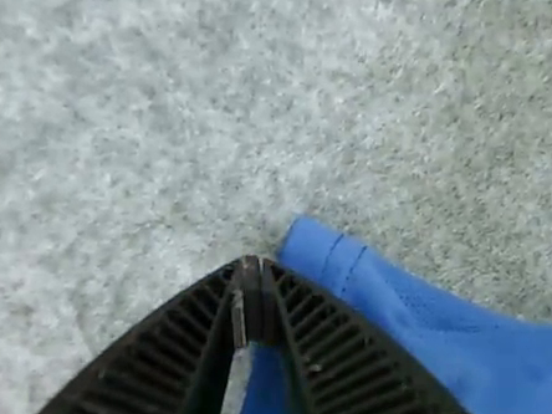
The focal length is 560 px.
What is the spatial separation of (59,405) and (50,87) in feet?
0.21

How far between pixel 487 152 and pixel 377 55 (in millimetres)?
39

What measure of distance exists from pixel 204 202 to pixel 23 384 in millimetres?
57

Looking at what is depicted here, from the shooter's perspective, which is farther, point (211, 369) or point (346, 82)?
point (346, 82)

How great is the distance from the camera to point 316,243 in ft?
0.43

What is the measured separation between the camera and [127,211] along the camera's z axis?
125 mm

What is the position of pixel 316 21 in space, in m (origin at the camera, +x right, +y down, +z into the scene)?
(0.009, -0.041, 0.124)

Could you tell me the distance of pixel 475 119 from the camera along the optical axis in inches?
5.50

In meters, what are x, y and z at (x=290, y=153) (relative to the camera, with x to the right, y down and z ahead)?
(0.003, -0.012, 0.130)

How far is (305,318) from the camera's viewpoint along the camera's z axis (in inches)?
4.16

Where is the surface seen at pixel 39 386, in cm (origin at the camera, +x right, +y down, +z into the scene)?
(-5.3, 4.0, 13.0)

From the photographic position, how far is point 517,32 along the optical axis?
136 millimetres

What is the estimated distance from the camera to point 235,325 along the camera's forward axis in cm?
11.5

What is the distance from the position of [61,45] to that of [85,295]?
0.05m

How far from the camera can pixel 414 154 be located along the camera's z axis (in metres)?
0.14

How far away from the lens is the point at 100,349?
13.1 cm

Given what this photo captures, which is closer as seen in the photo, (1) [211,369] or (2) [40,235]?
(1) [211,369]

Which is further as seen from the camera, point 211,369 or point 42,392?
point 42,392

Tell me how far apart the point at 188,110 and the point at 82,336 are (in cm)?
5.6

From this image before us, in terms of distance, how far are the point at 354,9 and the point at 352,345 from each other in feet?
0.24

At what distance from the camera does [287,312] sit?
110 mm
